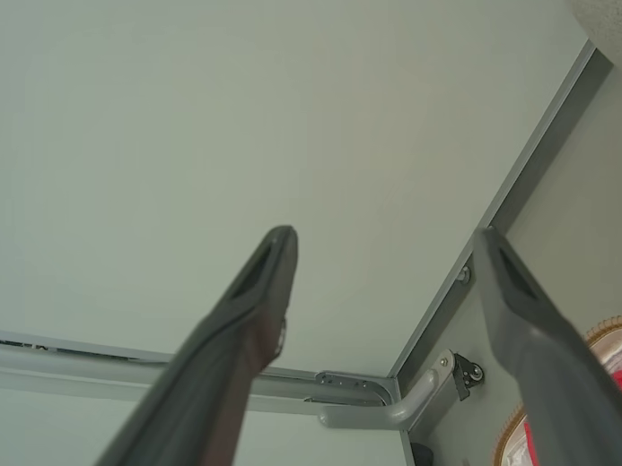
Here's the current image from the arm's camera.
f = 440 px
Out of the spot at (70, 322) and the spot at (53, 121), which is closer in?
spot at (53, 121)
distance the spot at (70, 322) and the spot at (149, 254)
I need it in centimetres. Just the number.
21.2
Quick one: depth of the spot at (367, 297) (centimetres)? Just the number.
83.5
The spot at (530, 389) — depth (centimetres)? Just the number.
7.3
Estimate the distance between the camera and the spot at (149, 254). I need it in centimetres. Just the number.
75.3
Say the depth of the spot at (374, 261). I need it in centimetres. Just the number.
78.3
Calculate the distance from the spot at (374, 261) to the spot at (367, 297). I need it in centimetres. Just the number.
9.0
what's the real distance the spot at (530, 389) to the spot at (489, 418)
I need it in centimetres. Just the number.
77.0
